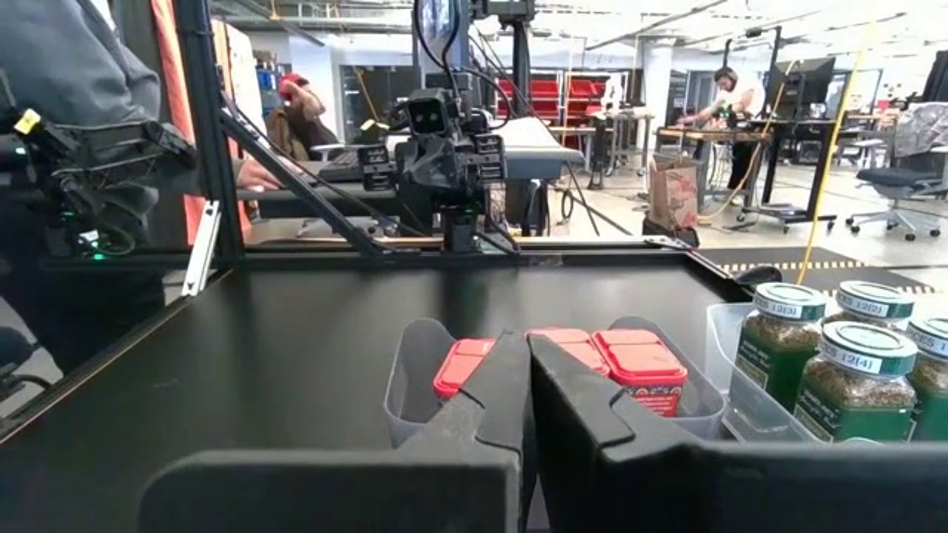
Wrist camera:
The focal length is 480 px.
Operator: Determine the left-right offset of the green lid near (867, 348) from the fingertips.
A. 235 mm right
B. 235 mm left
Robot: A
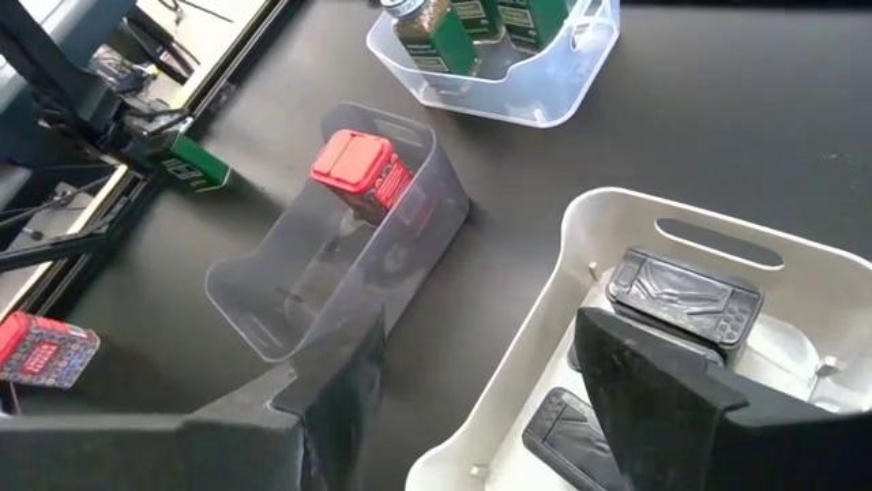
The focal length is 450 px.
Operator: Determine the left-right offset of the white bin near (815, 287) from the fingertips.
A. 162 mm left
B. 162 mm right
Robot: B
